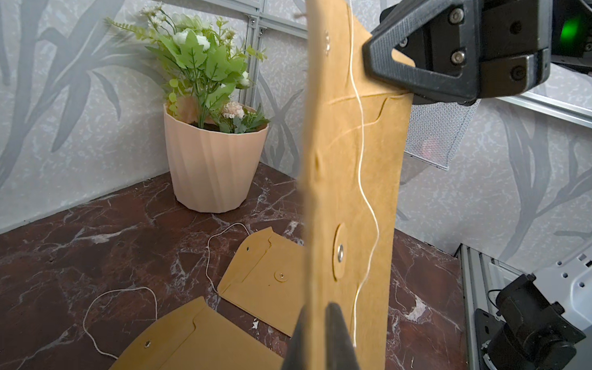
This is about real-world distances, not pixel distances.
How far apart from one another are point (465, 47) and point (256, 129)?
486 mm

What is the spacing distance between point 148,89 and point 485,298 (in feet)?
2.710

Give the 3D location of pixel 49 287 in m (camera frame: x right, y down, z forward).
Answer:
(-0.327, 0.127, 0.402)

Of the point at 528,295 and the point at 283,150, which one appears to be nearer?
the point at 528,295

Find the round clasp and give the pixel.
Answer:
(339, 254)

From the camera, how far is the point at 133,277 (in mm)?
436

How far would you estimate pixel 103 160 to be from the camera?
58.1 cm

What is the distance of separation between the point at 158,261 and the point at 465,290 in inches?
23.18

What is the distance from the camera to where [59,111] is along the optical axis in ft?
1.598

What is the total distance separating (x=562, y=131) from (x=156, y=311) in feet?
2.645

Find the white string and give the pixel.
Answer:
(360, 159)

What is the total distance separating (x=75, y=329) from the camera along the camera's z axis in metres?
0.366

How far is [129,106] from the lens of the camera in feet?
1.905

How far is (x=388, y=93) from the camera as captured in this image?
14.2cm

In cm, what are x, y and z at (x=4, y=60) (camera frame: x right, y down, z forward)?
(-40.9, -16.8, 40.9)

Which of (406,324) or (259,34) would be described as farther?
(259,34)

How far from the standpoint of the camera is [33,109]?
458 millimetres

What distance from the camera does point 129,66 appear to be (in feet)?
1.801

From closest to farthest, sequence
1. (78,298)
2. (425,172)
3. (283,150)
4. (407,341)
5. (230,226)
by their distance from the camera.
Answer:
1. (78,298)
2. (407,341)
3. (230,226)
4. (425,172)
5. (283,150)
